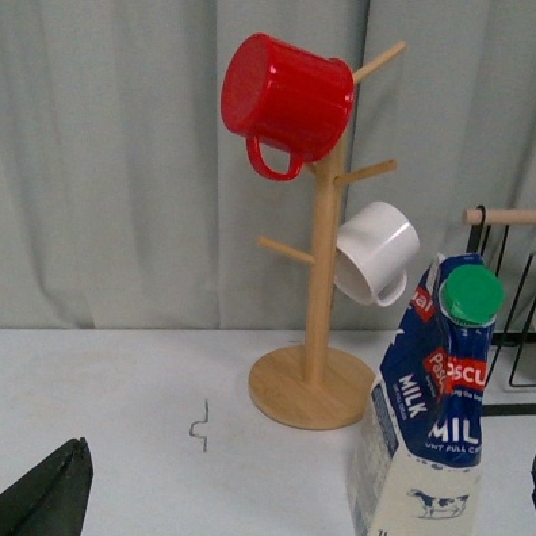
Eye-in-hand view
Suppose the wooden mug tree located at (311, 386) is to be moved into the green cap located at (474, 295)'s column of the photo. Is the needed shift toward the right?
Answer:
yes
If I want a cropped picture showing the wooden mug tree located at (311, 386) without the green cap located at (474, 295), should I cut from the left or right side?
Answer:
right
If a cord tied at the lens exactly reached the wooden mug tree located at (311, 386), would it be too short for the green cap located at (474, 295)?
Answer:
no
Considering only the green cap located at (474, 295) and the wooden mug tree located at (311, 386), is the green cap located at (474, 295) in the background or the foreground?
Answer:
the foreground
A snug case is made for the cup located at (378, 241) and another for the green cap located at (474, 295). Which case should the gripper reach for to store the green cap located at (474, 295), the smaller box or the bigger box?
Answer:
the smaller box
